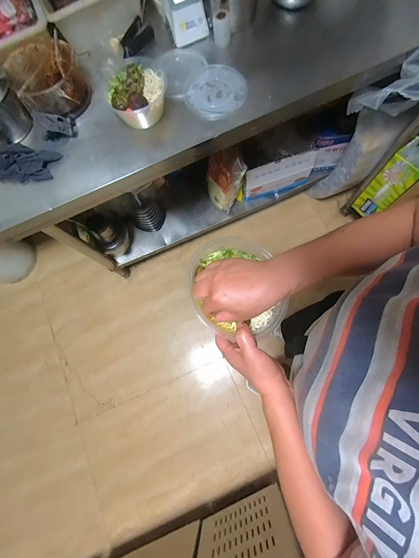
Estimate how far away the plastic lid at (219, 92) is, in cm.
68.9
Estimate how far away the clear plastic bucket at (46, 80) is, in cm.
70.6
